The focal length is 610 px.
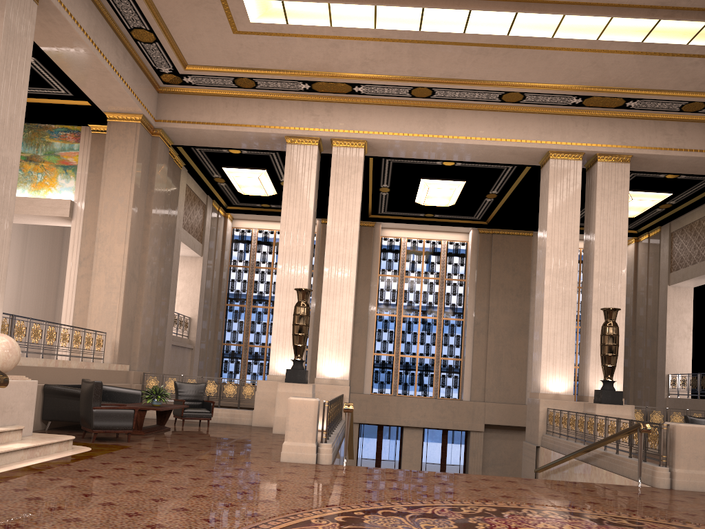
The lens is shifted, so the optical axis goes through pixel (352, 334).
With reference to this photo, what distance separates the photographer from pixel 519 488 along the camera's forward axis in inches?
267

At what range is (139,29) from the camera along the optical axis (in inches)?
438

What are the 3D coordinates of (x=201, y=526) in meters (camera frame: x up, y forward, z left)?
(-1.32, 4.15, 1.03)

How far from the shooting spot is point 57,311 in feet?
68.1

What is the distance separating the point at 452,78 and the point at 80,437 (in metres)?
9.63

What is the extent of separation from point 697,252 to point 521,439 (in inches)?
298

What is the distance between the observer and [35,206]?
43.7 ft

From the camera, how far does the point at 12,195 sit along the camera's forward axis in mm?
8478

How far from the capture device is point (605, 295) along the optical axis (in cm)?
1297

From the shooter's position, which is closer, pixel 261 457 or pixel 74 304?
pixel 261 457

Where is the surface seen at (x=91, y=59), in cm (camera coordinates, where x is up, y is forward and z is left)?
(480, 1060, 455)

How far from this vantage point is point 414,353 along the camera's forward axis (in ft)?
66.6

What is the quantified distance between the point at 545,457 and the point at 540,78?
24.7ft

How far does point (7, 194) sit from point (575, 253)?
10.7 meters

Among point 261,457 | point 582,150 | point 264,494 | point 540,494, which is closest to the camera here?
point 264,494

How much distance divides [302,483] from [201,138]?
10.2 meters

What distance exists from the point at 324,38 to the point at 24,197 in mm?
7454

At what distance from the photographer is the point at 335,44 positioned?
1135 cm

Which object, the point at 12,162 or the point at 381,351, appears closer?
the point at 12,162

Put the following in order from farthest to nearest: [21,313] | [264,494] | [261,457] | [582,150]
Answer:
[21,313] → [582,150] → [261,457] → [264,494]

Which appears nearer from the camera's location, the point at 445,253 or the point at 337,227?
the point at 337,227

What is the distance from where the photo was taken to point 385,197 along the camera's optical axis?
17.8 m

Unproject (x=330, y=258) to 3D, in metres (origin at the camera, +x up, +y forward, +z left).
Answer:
(1.64, 13.17, 0.49)
